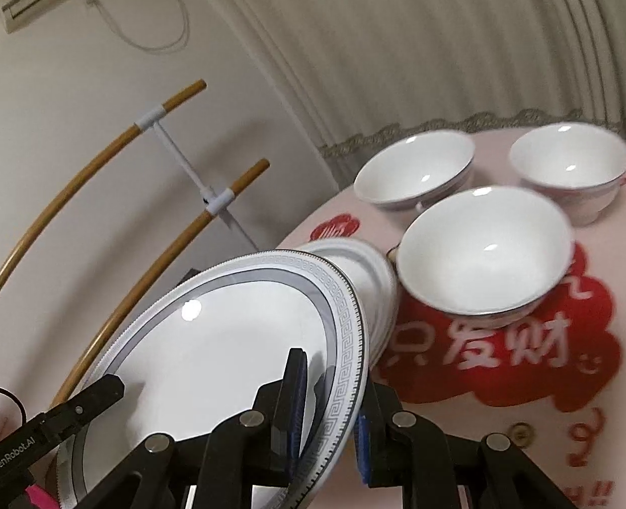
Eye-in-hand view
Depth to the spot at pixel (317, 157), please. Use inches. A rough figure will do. approximately 73 inches
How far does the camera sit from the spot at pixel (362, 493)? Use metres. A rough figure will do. approximately 0.14 metres
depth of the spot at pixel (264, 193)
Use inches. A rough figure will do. approximately 66 inches
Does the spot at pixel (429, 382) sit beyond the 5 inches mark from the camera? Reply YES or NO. YES
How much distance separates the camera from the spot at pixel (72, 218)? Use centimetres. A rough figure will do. approximately 104 centimetres
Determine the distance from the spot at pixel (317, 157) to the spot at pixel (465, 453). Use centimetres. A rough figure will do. approximately 190 centimetres
